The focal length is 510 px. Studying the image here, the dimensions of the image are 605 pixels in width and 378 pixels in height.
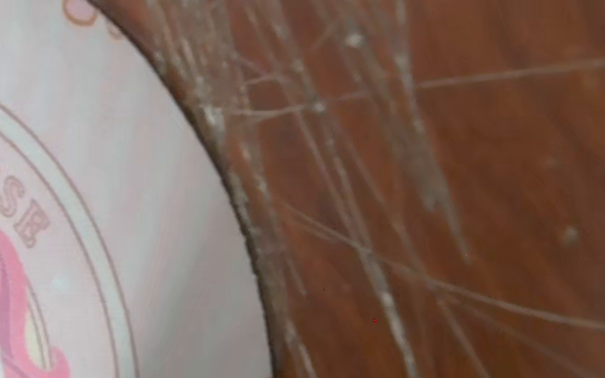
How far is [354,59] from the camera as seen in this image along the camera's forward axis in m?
0.08

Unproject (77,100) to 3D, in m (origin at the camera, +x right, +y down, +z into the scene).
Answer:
(-0.042, -0.016, 0.090)

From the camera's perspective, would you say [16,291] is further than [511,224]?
Yes

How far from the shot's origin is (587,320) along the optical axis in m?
0.07

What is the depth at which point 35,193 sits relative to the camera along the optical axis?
3.72 inches

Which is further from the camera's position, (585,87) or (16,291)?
(16,291)

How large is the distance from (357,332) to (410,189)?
0.073 ft

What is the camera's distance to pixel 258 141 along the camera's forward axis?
0.275 ft

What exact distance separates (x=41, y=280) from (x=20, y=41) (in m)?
0.04

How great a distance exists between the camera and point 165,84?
0.09 m

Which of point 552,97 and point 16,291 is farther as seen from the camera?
point 16,291

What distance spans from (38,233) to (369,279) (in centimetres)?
6.6

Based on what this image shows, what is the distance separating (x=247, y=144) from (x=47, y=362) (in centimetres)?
6.4

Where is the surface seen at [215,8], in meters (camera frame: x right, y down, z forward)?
(-0.015, -0.027, 0.083)

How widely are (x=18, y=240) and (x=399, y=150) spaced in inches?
3.02

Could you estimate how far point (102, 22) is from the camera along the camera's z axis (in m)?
0.09

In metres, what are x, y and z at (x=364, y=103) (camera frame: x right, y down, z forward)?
(0.008, -0.011, 0.079)

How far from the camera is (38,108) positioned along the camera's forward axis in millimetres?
92

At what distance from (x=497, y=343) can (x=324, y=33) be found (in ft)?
0.16

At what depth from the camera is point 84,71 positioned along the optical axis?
0.09m

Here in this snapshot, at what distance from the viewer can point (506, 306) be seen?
7.7 cm
